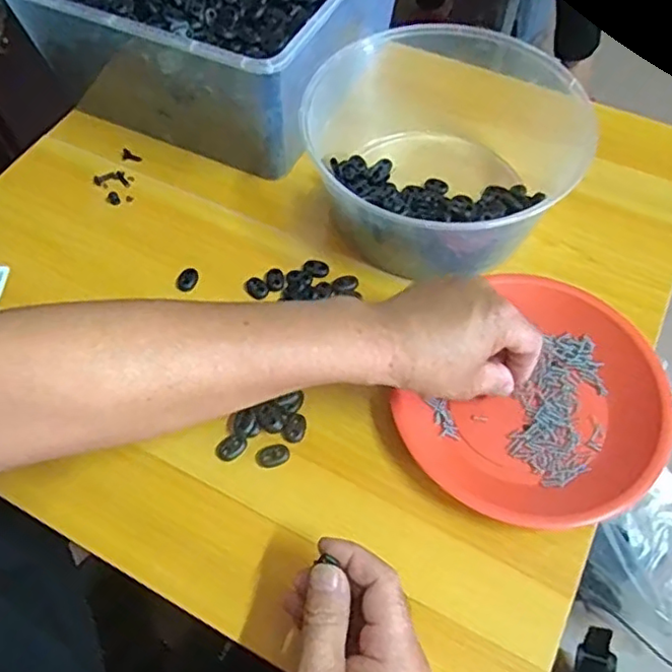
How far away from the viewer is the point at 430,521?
0.426 metres

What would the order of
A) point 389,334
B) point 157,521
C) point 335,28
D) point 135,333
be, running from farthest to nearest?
1. point 335,28
2. point 157,521
3. point 389,334
4. point 135,333

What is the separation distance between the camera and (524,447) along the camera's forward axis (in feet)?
1.476

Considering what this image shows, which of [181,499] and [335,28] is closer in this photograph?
[181,499]

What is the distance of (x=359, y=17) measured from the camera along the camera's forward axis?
1.900 ft

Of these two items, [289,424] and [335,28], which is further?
[335,28]

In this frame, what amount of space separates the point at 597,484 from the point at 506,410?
7.9cm

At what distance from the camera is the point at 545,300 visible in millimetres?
502

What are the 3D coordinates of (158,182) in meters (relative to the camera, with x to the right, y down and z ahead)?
(-0.171, -0.149, 0.605)

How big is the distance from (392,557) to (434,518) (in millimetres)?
39

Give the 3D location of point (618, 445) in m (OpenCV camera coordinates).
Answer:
(0.200, 0.077, 0.441)

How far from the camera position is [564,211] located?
0.572m

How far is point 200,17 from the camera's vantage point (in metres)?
0.568

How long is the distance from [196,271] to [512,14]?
920mm

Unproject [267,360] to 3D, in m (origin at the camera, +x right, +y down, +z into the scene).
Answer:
(-0.037, 0.013, 0.339)

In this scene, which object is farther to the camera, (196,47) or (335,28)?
(335,28)

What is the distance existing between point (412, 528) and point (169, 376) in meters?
0.206

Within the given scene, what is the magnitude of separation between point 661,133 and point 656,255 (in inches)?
6.14

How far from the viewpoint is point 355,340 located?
359mm

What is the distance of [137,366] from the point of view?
312 mm

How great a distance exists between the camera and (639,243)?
0.552m

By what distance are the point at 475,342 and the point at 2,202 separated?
1.520 feet

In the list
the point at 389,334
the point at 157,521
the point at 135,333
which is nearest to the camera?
the point at 135,333
